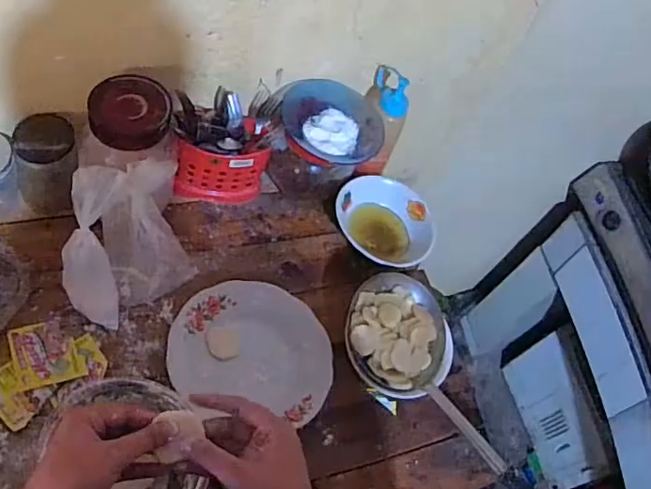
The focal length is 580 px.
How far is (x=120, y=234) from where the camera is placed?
73.3 cm

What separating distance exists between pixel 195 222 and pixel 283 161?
15.8 centimetres

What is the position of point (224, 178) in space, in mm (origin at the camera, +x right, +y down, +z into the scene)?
(-145, -94, 822)

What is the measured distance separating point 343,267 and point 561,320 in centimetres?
106.6

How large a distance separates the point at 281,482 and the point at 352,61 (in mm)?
619

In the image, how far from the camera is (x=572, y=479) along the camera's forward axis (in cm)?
160.1

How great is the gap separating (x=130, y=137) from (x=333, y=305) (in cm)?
38.5

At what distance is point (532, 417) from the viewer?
1.79 metres

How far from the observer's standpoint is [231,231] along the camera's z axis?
85.1 centimetres

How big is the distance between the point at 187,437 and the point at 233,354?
320 millimetres

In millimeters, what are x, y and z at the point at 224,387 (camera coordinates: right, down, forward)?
(-119, 177, 697)

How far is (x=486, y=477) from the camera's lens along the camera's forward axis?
2.579 ft

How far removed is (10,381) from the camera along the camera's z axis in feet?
2.02

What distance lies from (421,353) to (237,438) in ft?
1.26

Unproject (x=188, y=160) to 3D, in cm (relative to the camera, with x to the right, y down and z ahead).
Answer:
(-19.2, -11.9, 79.8)

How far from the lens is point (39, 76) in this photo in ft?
2.10

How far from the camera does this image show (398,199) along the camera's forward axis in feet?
3.05

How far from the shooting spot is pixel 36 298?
693 mm
